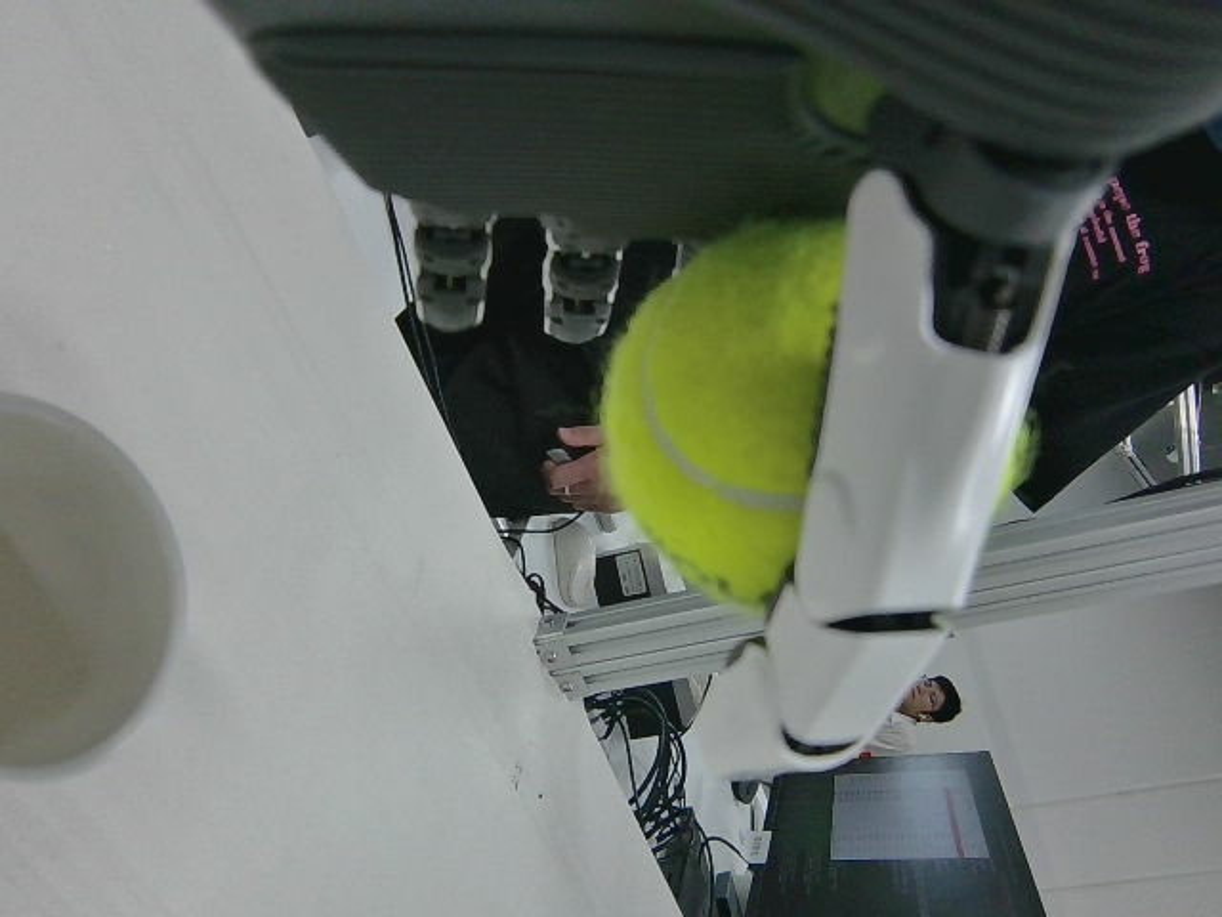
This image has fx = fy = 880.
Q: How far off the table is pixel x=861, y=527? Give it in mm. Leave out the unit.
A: 287
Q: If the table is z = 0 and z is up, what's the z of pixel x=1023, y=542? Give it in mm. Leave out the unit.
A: 368
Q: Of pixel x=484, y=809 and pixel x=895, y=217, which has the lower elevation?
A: pixel x=484, y=809
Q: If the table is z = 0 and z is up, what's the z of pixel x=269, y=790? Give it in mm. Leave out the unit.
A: 0
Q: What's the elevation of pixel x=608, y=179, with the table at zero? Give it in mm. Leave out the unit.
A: 271
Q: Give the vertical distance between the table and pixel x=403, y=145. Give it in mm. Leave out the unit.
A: 254
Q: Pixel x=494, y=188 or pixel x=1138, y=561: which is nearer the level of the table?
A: pixel x=494, y=188
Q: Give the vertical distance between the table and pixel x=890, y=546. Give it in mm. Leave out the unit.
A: 289
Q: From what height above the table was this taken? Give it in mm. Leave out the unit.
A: 290
